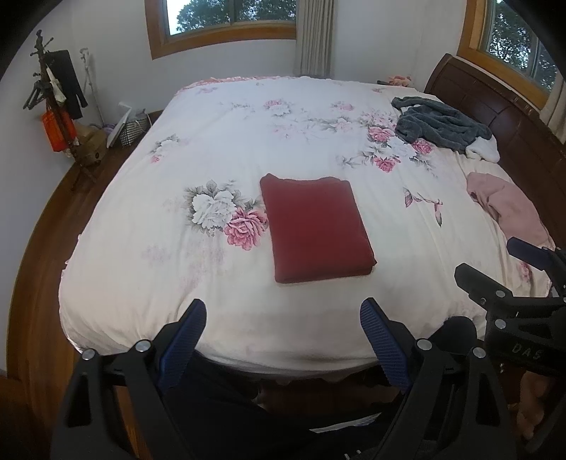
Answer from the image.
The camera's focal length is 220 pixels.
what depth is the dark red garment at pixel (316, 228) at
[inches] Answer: Roughly 20 inches
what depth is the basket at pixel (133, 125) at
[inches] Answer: Roughly 65 inches
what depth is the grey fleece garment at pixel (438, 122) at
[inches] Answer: Roughly 31 inches
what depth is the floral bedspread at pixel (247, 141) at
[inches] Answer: Roughly 32 inches
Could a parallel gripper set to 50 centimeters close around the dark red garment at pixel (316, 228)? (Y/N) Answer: Y
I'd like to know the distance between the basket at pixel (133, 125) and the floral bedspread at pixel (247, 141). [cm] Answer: Roughly 189 centimeters
